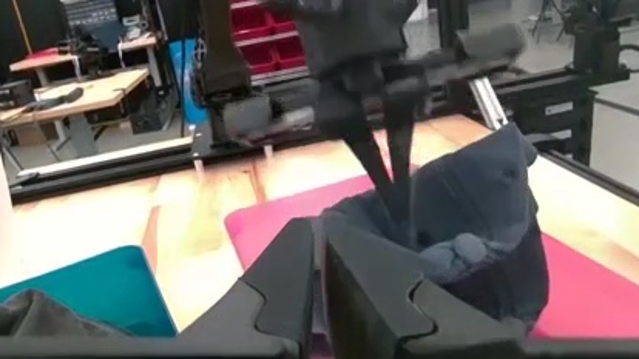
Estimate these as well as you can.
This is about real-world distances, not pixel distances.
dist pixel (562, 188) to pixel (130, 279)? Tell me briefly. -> Estimated: 434mm.
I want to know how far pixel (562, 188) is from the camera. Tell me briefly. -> Roughly 534mm.
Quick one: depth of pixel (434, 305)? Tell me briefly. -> Estimated at 70mm.
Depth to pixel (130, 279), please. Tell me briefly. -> 430mm or so.
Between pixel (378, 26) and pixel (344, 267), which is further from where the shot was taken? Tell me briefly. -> Looks like pixel (378, 26).
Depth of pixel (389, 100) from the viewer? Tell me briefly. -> 297mm.
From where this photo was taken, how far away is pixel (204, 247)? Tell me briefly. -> About 529mm.
